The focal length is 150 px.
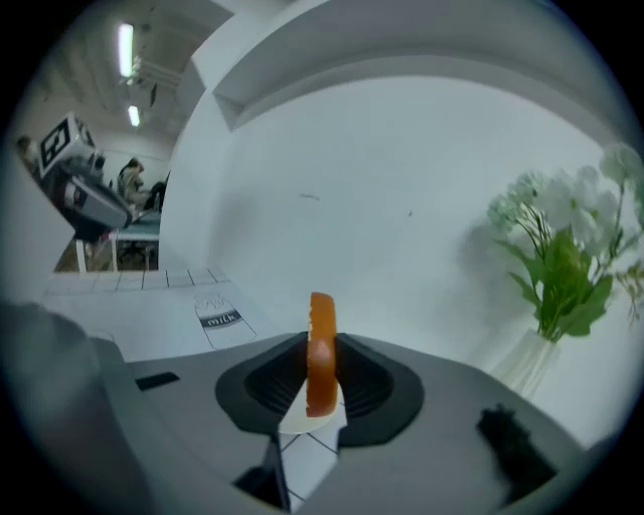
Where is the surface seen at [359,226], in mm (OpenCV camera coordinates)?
(54, -44, 221)

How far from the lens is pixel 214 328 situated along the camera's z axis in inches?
9.22

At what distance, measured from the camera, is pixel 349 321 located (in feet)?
0.749

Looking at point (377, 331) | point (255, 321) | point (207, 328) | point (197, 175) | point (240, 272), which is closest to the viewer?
point (377, 331)

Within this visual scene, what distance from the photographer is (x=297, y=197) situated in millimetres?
287

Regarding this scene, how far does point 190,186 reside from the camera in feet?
1.544

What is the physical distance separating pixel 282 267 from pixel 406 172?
277 mm

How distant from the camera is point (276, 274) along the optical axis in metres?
0.318

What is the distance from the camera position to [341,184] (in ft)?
0.773

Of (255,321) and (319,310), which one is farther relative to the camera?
(255,321)

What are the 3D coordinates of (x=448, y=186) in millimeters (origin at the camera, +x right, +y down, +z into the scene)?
(161, -91, 154)

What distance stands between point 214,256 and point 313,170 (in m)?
0.511

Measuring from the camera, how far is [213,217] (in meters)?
0.544

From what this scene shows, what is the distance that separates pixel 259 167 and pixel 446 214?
43.7 cm

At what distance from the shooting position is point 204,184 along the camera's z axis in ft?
1.691

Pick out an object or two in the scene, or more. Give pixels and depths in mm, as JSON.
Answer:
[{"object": "slice", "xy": [320, 315], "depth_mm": 112}]

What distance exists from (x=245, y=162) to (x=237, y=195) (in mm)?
113

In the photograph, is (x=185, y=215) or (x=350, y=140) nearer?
(x=350, y=140)
